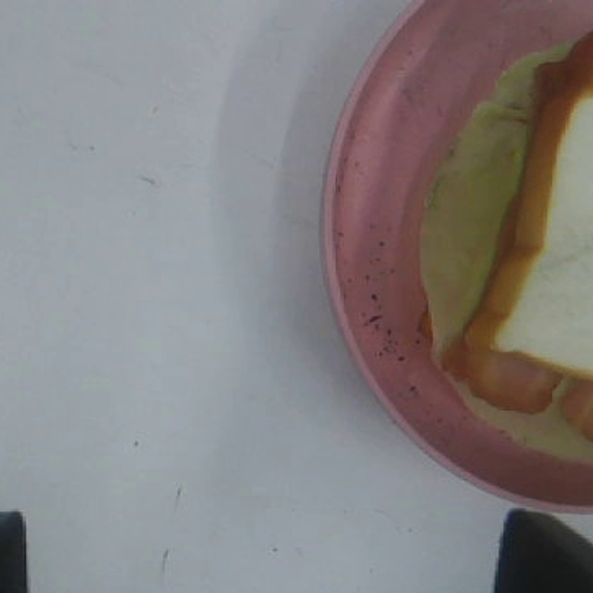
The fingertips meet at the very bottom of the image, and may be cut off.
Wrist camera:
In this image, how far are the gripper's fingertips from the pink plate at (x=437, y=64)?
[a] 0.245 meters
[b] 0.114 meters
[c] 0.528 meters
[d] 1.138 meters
[a]
